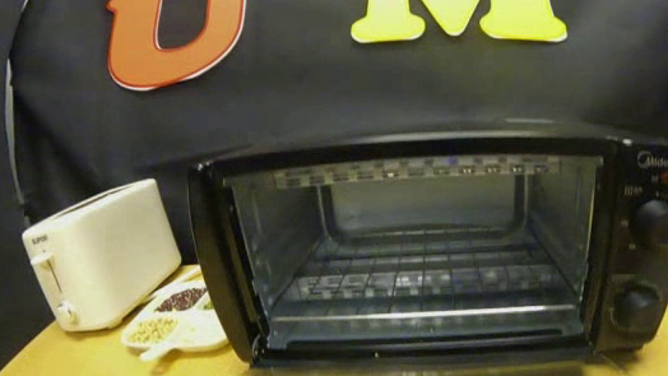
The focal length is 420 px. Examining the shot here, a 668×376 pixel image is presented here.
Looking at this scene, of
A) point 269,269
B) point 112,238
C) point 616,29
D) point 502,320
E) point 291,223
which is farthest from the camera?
point 616,29

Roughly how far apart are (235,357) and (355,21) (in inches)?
22.04

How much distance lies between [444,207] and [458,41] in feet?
1.067

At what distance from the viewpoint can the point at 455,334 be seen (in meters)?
0.262

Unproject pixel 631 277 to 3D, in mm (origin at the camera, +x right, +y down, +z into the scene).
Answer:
(194, 57, 209)

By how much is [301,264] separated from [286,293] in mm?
54

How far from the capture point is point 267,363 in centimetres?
29.4

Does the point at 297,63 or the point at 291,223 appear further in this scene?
the point at 297,63

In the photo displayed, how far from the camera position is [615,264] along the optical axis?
0.212 meters

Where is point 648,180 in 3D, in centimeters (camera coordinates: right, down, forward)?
(18.7, -1.8, 19.7)

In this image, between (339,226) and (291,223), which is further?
(339,226)

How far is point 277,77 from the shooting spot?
0.634 m

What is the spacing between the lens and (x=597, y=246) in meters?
0.220

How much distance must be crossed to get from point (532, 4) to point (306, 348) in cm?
65.6

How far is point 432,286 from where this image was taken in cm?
32.7

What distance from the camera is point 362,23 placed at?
2.001ft

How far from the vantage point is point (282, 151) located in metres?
0.256
